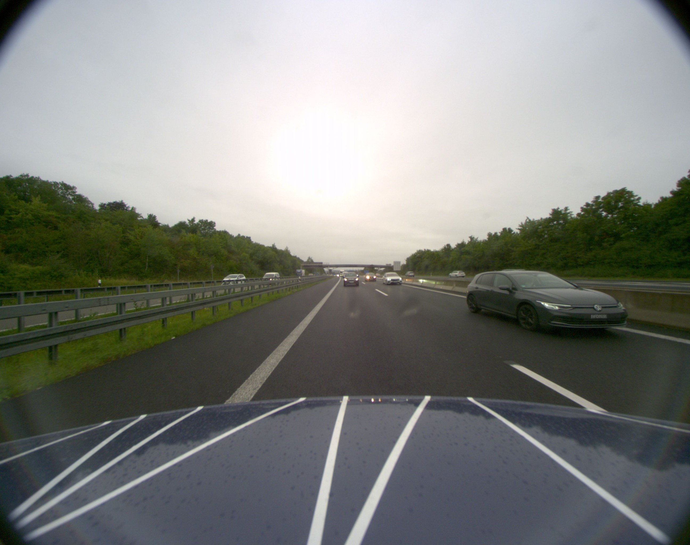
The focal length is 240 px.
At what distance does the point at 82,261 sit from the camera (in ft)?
119

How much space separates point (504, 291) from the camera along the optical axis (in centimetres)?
693

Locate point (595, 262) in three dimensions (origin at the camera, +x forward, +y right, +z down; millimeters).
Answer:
(34603, 35620, -1796)

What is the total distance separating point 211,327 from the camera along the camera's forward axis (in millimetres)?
8141

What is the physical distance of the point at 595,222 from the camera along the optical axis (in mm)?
35635

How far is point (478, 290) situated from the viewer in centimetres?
814

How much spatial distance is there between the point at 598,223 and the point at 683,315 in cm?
4829

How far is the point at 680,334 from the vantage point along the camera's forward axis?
17.6 feet

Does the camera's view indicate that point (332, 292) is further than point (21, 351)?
Yes

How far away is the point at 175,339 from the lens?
21.8ft

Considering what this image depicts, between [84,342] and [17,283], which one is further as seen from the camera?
[17,283]

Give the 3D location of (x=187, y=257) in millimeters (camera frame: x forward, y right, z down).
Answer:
(53971, -35322, -4022)

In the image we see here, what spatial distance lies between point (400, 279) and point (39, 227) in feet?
173

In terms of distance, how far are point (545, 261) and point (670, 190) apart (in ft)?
51.9

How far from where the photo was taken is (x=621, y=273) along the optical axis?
30.4 meters

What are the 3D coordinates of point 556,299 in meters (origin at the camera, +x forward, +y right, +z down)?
(6.09, 5.29, 0.62)

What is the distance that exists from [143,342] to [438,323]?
8.19 metres

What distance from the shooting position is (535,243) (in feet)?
150

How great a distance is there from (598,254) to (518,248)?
12456mm

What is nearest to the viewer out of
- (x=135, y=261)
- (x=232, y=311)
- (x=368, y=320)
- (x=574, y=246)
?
(x=368, y=320)

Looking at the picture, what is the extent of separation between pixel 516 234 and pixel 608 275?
1069 inches

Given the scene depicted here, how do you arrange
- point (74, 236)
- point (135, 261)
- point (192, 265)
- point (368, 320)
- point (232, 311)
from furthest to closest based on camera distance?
point (192, 265), point (135, 261), point (74, 236), point (232, 311), point (368, 320)

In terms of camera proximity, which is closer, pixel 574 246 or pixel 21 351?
pixel 21 351
